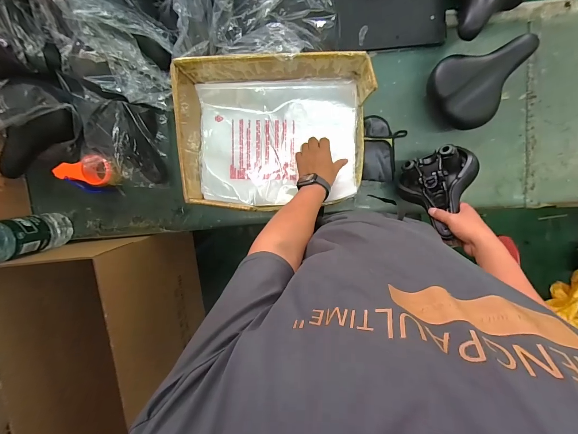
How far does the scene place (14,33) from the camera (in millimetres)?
618

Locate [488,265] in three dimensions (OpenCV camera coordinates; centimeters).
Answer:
(36.7, 8.9, 51.4)

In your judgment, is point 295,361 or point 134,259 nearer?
point 295,361

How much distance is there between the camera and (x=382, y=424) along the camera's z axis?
159 millimetres

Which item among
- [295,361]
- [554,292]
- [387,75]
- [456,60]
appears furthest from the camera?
[554,292]

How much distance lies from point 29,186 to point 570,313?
1.815m

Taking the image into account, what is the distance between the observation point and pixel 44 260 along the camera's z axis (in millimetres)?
741

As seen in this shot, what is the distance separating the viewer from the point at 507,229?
1.491 m

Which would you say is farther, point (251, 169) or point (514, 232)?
point (514, 232)

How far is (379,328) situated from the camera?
213 mm

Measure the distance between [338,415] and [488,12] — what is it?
843mm

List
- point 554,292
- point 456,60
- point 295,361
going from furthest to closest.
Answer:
point 554,292 > point 456,60 > point 295,361

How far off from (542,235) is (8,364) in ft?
7.089

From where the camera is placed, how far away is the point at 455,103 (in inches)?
25.68

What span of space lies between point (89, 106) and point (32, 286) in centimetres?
49.3

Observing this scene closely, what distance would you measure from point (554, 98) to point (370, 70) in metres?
0.576

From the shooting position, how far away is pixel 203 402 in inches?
7.78

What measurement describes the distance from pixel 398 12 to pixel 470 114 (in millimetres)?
326

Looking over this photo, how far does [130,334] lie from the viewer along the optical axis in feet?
2.336

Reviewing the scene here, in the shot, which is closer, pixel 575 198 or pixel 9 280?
pixel 9 280

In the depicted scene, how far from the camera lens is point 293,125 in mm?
715

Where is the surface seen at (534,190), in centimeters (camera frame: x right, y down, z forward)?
(68.1, -7.4, 77.1)

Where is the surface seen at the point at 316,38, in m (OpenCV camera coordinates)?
(0.058, -0.370, 0.577)
